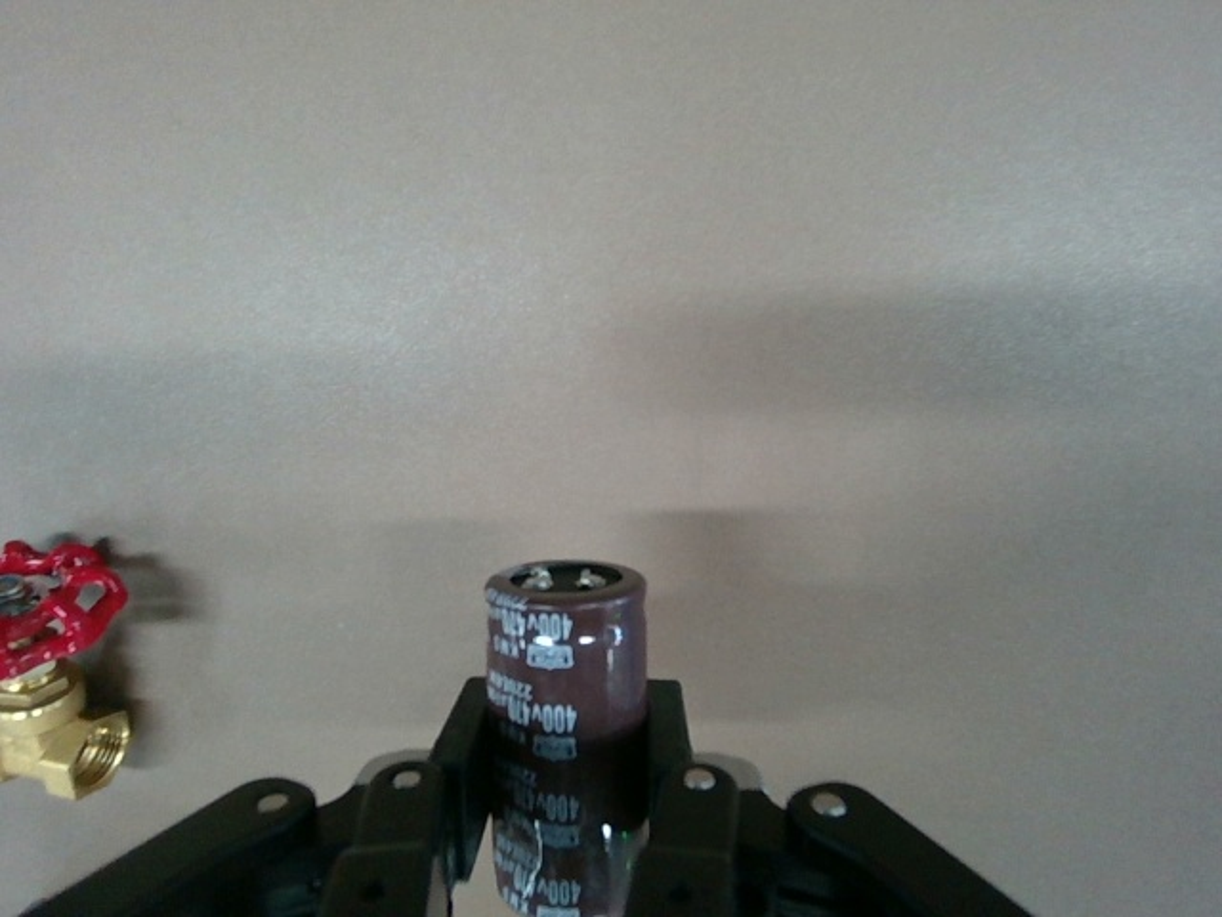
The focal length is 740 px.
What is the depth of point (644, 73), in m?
0.188
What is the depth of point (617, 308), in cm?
20.0
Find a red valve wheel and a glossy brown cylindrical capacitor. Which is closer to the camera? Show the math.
Red valve wheel: pixel (58, 625), depth ~ 19.7 cm
Glossy brown cylindrical capacitor: pixel (566, 619), depth ~ 12.9 cm
Compare the depths: 12.9 < 19.7
Closer: glossy brown cylindrical capacitor
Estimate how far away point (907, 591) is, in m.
0.207
